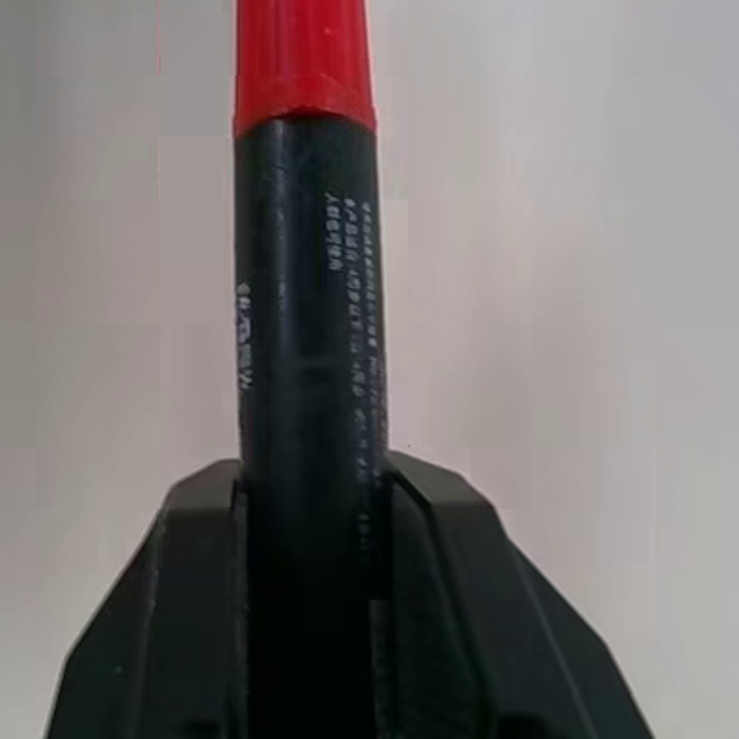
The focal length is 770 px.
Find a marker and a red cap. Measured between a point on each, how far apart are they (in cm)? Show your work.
Marker: at (312, 382), depth: about 8.2 cm
Red cap: at (304, 49), depth: about 8.6 cm
Gap in the image plane: about 3.8 cm
Depth gap = 8.6 - 8.2 = 0.4 cm
Total distance = sqrt(gap in the image plane^2 + depth gap^2) = sqrt(3.8^2 + 0.4^2) = 3.8 cm
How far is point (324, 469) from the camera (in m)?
0.081
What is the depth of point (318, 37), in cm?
8.6
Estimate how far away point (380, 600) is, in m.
0.081
